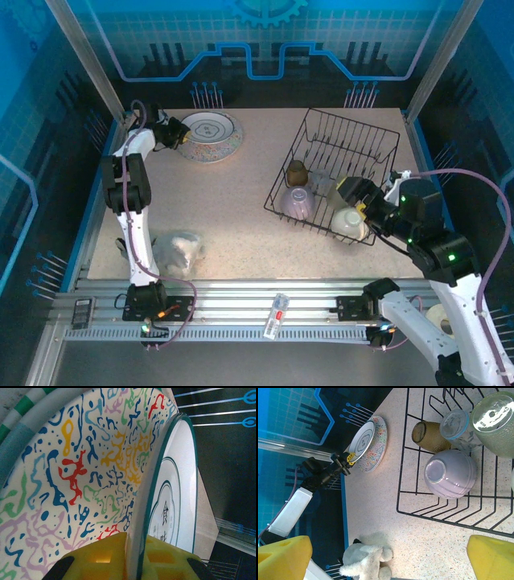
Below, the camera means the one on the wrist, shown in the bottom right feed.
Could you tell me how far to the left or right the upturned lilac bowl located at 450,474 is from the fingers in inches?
Just about 4.9 in to the right.
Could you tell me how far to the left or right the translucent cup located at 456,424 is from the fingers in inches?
Just about 5.0 in to the right.
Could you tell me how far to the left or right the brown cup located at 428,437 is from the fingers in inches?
Just about 3.6 in to the right.
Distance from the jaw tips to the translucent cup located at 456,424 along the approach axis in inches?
9.7 in forward.
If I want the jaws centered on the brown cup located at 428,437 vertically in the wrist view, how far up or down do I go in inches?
Jog 0.6 in up.
